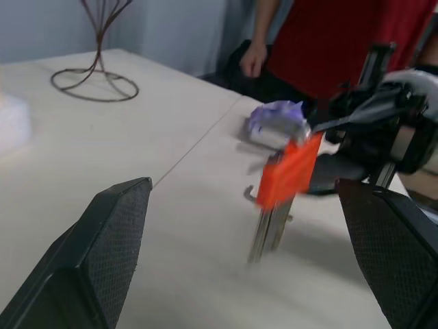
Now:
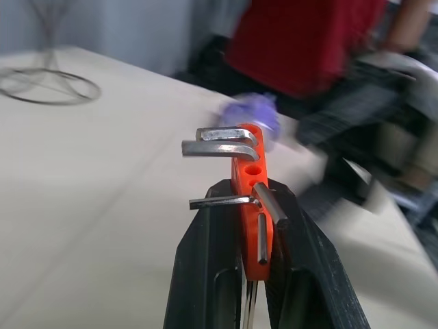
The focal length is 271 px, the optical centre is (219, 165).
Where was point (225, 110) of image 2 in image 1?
[253, 112]
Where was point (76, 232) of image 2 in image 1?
hidden
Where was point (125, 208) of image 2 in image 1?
[162, 197]
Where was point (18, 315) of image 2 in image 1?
hidden
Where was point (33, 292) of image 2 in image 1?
hidden
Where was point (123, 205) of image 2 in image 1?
[160, 194]
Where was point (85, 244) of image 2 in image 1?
hidden
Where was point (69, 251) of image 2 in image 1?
hidden
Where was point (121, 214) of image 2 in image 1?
[159, 201]
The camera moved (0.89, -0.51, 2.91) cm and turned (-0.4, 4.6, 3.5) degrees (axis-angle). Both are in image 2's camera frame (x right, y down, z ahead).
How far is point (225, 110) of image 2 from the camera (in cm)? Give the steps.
In image 1: (253, 112)
Lens distortion: small
Without the rotation = (253, 112) rotated by (0.4, -4.6, -3.5) degrees = (228, 109)
Shift in x = 228 - 225 = 3 px, too small to triangulate
Depth by eye ≈ 49.2 cm
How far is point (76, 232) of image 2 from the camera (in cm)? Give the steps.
In image 1: hidden, so can't triangulate
Depth by eye ≈ 24.4 cm
